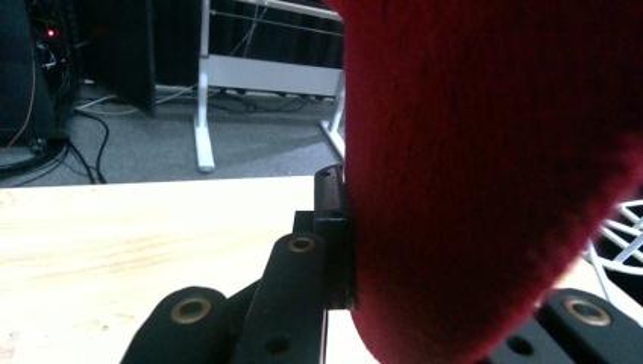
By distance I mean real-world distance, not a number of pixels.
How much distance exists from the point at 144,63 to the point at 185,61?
0.498m

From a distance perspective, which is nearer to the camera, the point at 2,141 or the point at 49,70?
the point at 2,141

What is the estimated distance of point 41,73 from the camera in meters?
1.133

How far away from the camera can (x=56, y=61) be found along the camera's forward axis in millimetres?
1330

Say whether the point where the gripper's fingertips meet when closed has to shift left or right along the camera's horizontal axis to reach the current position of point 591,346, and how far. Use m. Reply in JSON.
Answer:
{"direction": "right", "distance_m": 0.032}

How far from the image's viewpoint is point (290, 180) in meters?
0.514

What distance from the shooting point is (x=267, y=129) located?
5.912 feet

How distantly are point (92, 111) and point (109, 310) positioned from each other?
5.292ft

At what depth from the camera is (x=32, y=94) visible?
112.5 centimetres

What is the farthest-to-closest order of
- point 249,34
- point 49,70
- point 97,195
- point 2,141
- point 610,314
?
1. point 249,34
2. point 49,70
3. point 2,141
4. point 97,195
5. point 610,314

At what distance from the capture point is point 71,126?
55.93 inches

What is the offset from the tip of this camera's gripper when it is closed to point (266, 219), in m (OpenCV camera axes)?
(-0.082, 0.041, 0.318)

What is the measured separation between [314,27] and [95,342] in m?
1.800

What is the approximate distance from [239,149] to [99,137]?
0.588 metres

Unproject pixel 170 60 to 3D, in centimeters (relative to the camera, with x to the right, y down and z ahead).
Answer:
(-81.8, -66.3, 177.1)

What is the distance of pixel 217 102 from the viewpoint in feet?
6.287

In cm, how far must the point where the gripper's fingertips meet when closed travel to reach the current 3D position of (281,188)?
38.4

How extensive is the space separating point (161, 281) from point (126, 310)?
0.127ft

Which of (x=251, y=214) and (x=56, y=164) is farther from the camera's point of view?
(x=56, y=164)

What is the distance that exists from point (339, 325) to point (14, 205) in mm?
371

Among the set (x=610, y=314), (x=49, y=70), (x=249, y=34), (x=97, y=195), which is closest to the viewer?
(x=610, y=314)

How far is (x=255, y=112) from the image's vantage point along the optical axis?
1.932 meters

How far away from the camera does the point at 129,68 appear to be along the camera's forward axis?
1.418 metres

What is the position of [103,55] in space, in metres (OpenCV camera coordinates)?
(-1.003, -0.585, 1.504)

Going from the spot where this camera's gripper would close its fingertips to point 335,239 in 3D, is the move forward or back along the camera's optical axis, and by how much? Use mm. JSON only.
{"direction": "back", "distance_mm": 27}

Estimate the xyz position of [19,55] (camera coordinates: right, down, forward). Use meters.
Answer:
(-0.975, -0.409, 1.054)

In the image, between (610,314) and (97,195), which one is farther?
(97,195)
